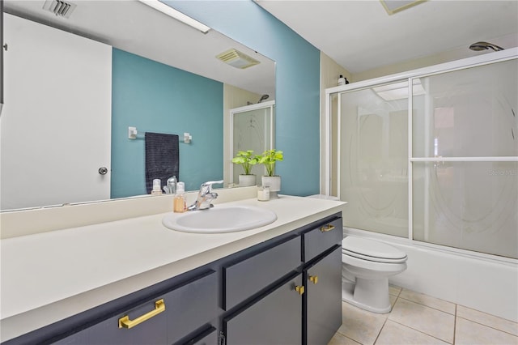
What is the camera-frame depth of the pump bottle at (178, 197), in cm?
118.2
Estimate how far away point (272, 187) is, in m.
1.700
